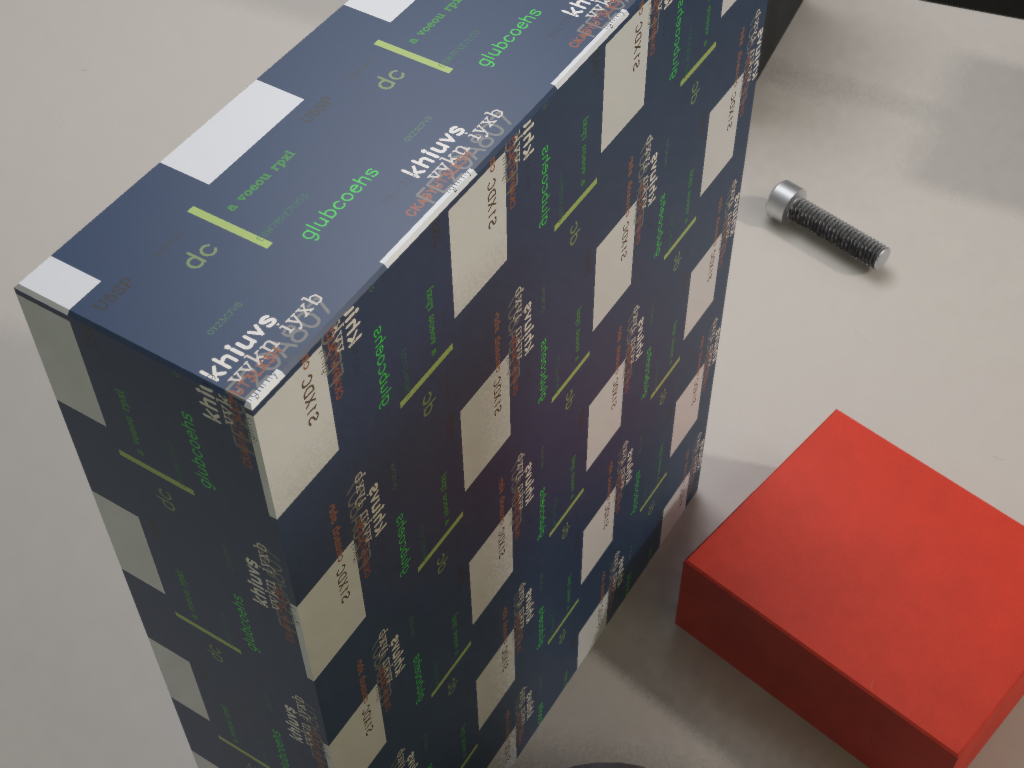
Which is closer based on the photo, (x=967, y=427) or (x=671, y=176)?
(x=671, y=176)

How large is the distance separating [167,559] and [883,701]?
0.841 feet

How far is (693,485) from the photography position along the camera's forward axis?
1.896 feet

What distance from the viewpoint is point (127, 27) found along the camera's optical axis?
0.791 meters

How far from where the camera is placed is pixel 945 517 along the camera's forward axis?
52.6cm

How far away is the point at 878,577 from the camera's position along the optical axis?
51.0 cm

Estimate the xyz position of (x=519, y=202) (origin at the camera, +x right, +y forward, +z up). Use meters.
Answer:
(0.002, 0.320, 0.039)

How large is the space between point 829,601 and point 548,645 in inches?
3.87

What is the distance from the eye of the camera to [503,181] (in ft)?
1.013

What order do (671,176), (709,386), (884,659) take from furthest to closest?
(709,386) > (884,659) > (671,176)

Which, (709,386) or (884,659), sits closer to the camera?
(884,659)

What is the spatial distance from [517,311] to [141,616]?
0.121 m

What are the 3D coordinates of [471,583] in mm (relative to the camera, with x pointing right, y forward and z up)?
(-11, 396, -54)

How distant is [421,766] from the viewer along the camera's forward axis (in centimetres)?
42.3

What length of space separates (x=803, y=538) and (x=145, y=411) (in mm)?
299

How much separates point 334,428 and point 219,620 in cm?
7.4

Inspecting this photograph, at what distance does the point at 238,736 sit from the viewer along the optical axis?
38.8cm

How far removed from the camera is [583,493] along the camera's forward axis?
0.452 m

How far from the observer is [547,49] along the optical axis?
32.1 cm

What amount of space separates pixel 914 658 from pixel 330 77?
291 millimetres

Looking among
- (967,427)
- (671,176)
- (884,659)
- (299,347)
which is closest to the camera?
(299,347)

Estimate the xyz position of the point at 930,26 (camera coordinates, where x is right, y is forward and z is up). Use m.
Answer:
(0.222, 0.784, 0.190)
